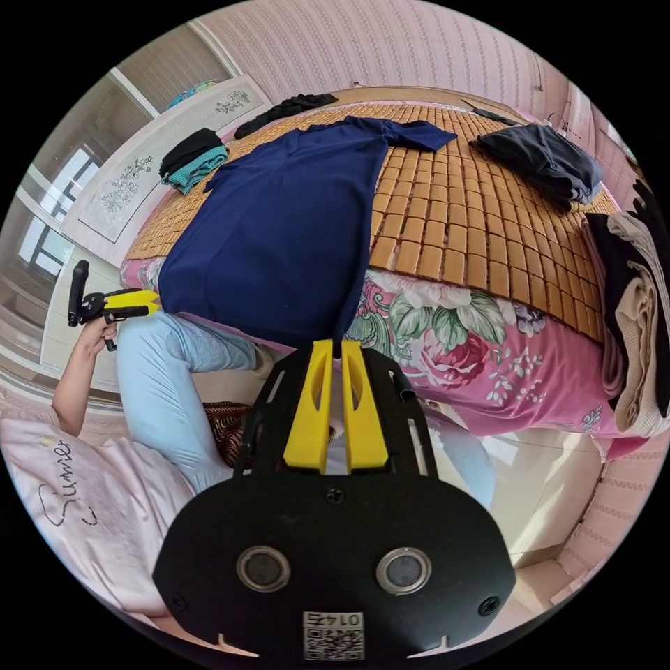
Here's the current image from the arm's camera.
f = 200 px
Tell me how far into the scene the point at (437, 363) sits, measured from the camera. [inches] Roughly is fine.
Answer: 7
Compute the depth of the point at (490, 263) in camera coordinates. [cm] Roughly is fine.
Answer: 16
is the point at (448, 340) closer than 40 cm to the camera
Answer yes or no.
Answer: yes
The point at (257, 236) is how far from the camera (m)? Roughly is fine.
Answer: 0.25
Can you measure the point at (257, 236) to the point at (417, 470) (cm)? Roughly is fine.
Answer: 31
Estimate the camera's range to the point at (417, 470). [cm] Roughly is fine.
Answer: 5
